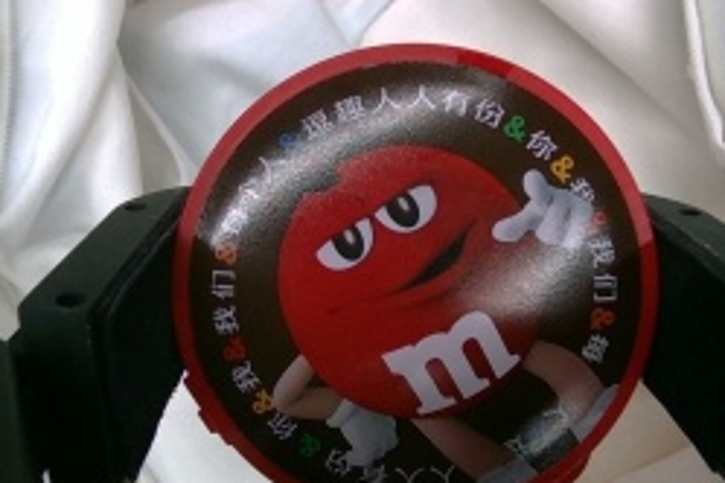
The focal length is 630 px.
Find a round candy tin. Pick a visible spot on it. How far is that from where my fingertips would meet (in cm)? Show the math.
Where the fingertips would meet: pixel (420, 244), depth ≈ 11.2 cm
Round candy tin: pixel (417, 254), depth ≈ 7.1 cm
Ahead = object depth - fingertip depth = 7.1 - 11.2 = -4.1 cm
Right of the fingertips ≈ -0.4 cm
Down from the fingertips ≈ 0.0 cm
Straight-line distance = √(ahead² + right² + down²) = √((-4.1)² + (-0.4)² + 0.0²) = 4.1 cm
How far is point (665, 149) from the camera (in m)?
0.203
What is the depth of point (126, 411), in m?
0.072
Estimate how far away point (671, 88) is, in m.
0.188
